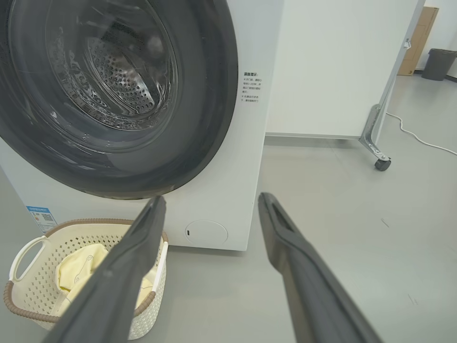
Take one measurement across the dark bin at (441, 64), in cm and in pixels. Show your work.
Real span ~ 25.5 cm
Edges: (427, 60), (450, 67)
Span in the image = sqrt((450 - 427)**2 + (67 - 60)**2) = 24 px
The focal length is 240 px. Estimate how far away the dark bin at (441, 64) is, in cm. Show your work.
Depth = focal length * real span / span in the image = 240 * 25.5 / 24 = 255.0 cm
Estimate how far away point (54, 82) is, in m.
0.444
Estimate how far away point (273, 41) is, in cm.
34.0
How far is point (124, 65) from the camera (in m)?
0.426
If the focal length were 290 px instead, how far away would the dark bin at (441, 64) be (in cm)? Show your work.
Depth = focal length * real span / span in the image = 290 * 25.5 / 24 = 308.1 cm
